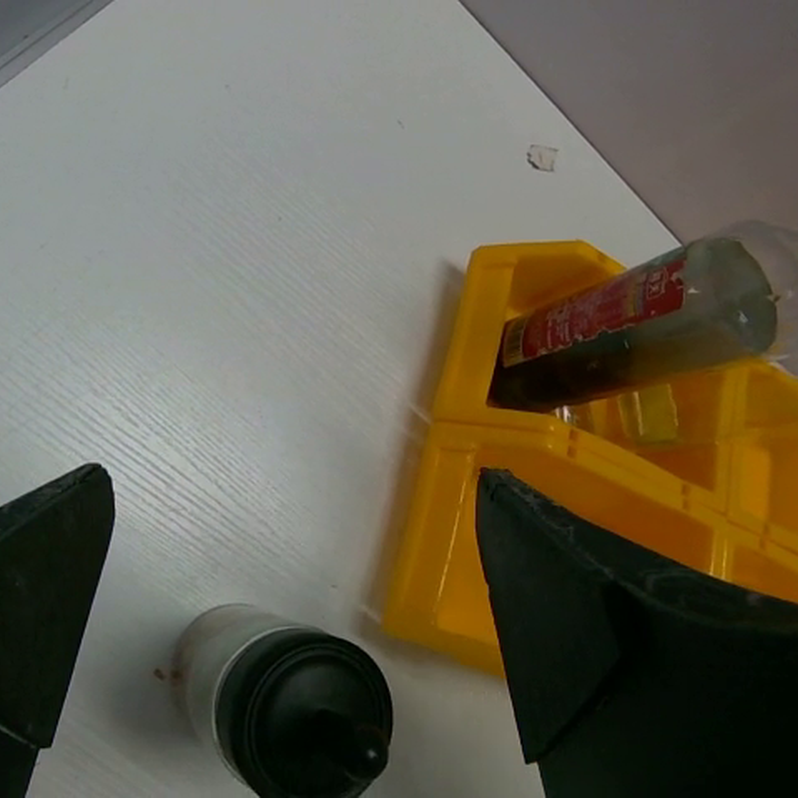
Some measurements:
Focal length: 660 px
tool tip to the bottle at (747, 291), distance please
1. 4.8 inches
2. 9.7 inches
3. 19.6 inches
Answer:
2.
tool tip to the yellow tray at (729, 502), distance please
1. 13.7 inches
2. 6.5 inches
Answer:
1.
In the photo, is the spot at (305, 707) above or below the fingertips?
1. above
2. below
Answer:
2.
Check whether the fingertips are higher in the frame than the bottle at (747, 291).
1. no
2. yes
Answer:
1.
